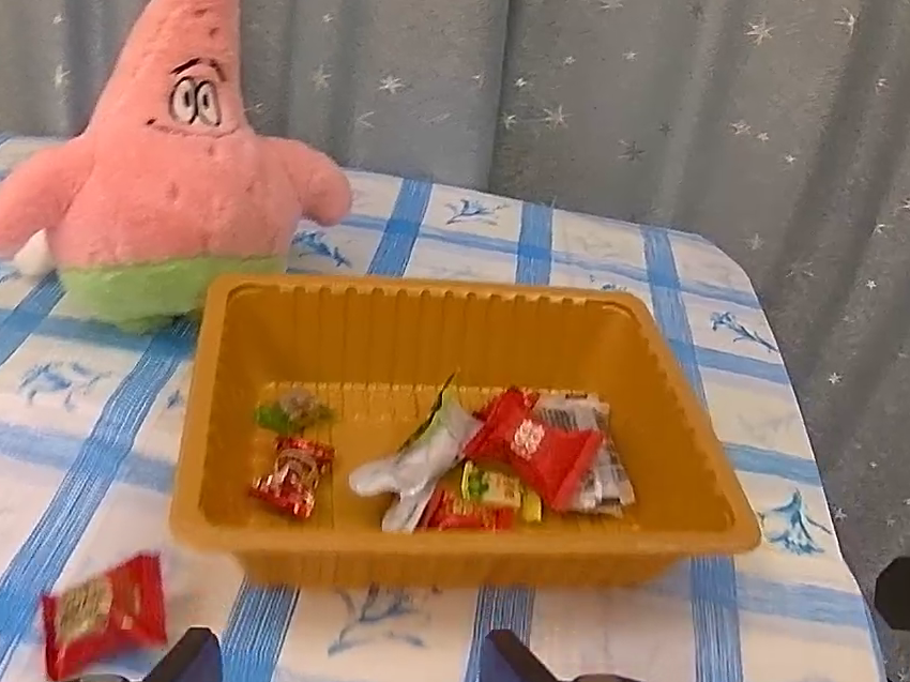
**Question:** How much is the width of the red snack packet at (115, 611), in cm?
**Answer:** 3.5cm

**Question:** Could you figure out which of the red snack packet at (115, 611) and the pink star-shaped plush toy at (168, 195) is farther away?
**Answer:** The pink star-shaped plush toy

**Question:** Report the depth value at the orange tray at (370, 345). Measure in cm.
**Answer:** 49.4cm

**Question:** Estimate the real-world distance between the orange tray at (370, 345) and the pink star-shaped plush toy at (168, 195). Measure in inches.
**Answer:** 6.1in

